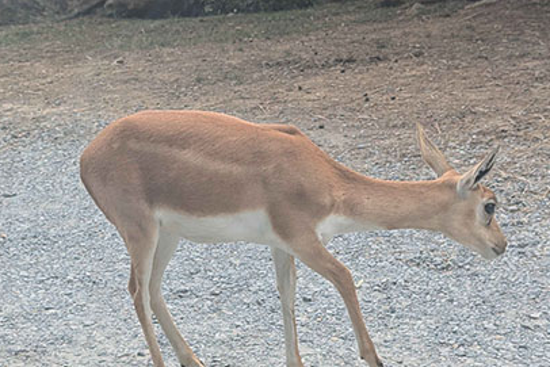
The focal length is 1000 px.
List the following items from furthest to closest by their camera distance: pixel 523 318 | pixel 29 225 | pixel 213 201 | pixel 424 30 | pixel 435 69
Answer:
pixel 424 30 → pixel 435 69 → pixel 29 225 → pixel 523 318 → pixel 213 201

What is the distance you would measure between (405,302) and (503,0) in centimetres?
1066

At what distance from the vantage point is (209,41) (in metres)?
16.2

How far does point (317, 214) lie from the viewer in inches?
181

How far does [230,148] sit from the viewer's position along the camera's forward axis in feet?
15.4

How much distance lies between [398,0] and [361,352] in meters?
14.2

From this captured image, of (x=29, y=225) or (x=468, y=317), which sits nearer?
(x=468, y=317)

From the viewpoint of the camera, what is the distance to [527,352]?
5189 mm

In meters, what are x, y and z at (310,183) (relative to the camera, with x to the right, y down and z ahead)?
(0.17, 0.00, 4.60)

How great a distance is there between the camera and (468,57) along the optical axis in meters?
12.4

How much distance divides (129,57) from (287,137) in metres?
11.0

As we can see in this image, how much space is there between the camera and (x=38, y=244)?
775 cm

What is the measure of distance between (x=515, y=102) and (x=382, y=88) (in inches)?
75.3

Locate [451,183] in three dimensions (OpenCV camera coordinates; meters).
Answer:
(0.84, 0.00, 4.77)

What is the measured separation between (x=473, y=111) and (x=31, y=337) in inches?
220

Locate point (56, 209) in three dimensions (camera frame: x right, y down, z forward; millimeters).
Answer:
(-1892, 223, 8672)

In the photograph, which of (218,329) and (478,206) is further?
(218,329)

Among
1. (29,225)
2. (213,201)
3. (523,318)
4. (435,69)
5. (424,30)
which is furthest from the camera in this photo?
(424,30)

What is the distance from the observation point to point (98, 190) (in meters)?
4.85

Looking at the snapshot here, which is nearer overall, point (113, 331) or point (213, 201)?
point (213, 201)

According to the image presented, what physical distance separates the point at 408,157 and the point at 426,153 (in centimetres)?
399

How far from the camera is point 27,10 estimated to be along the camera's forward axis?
21.6 m

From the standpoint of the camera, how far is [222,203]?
4592mm
